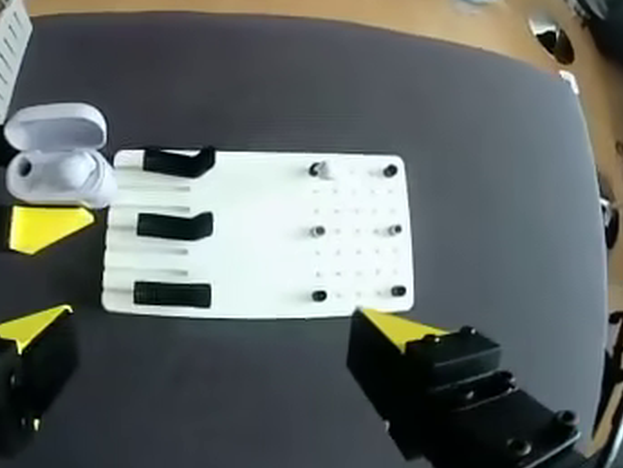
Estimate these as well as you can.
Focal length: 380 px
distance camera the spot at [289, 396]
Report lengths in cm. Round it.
34 centimeters
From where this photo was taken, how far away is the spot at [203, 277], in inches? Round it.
13 inches
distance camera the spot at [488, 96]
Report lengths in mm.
452 millimeters
